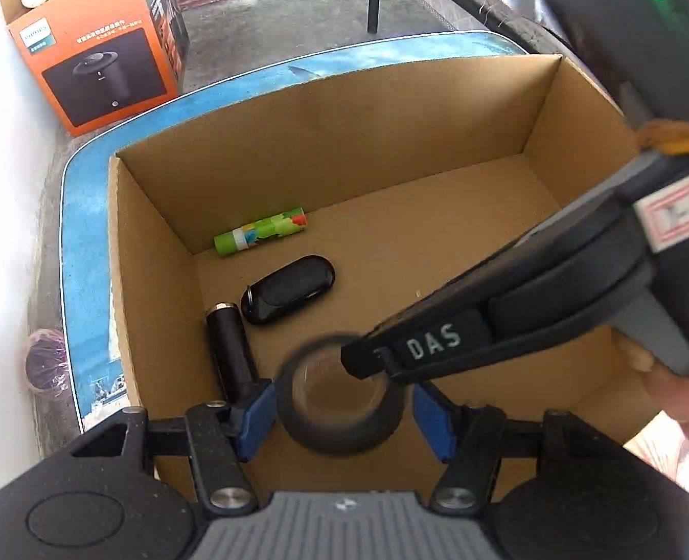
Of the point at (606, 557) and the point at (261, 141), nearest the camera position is the point at (606, 557).
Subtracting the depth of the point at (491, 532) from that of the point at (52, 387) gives 556 millimetres.
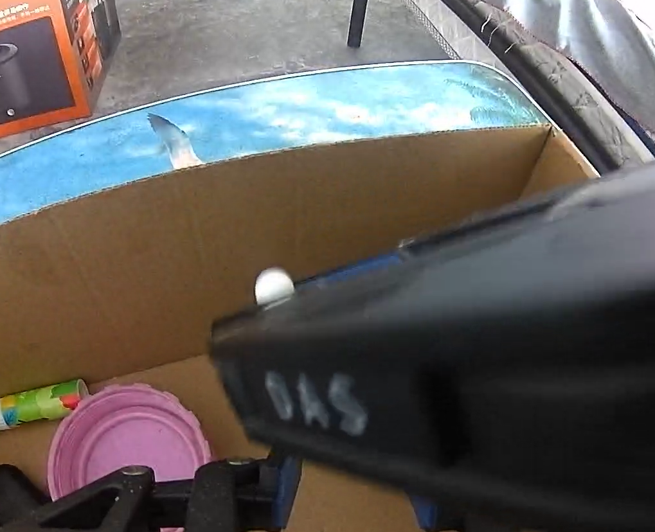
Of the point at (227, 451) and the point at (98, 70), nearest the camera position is the point at (227, 451).
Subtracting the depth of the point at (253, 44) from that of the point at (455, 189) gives -1073 millimetres.
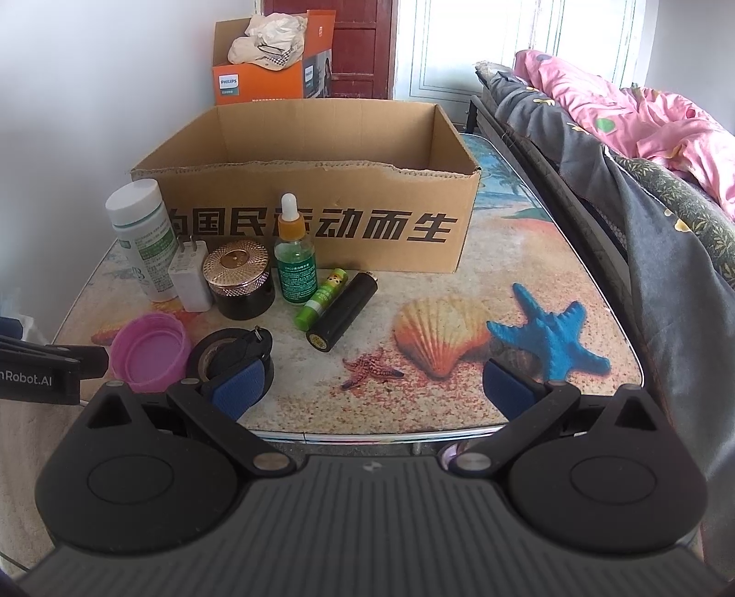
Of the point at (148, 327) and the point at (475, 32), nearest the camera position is the point at (148, 327).
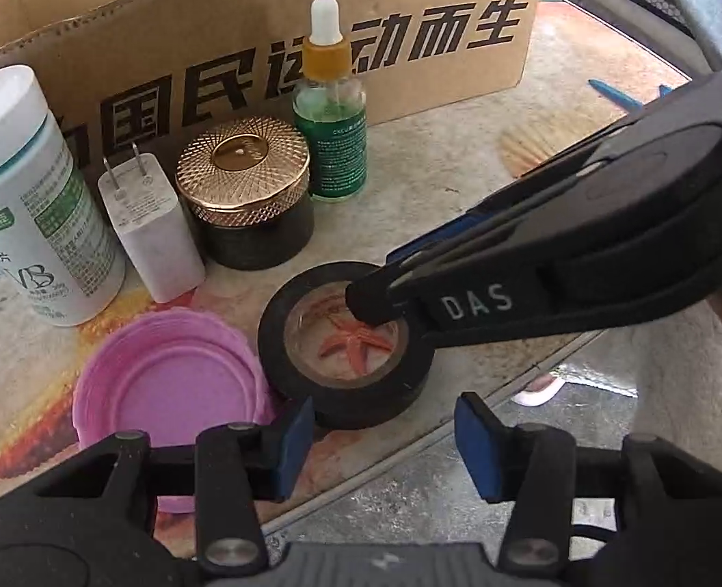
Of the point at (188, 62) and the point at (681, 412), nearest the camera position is the point at (188, 62).
